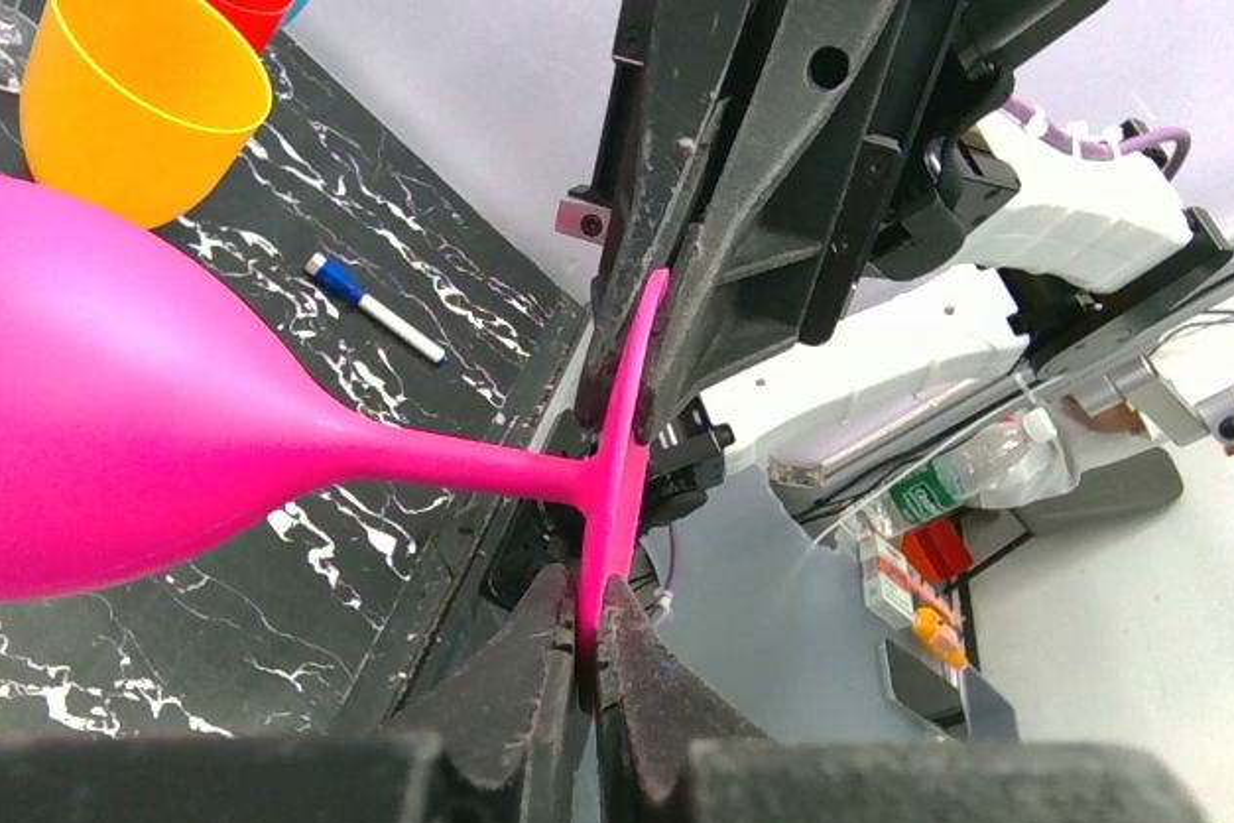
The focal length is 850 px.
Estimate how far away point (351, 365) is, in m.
0.549
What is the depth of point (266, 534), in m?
0.449
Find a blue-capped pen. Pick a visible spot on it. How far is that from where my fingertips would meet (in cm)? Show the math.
Where the fingertips would meet: pixel (582, 582), depth ≈ 14.9 cm
Blue-capped pen: pixel (325, 270), depth ≈ 55.8 cm
Ahead = object depth - fingertip depth = 55.8 - 14.9 = 40.9 cm
Right of the fingertips ≈ -17.6 cm
Down from the fingertips ≈ -15.6 cm
Total distance = √(ahead² + right² + down²) = √(40.9² + (-17.6)² + (-15.6)²) = 47.2 cm
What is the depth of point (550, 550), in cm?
57.3
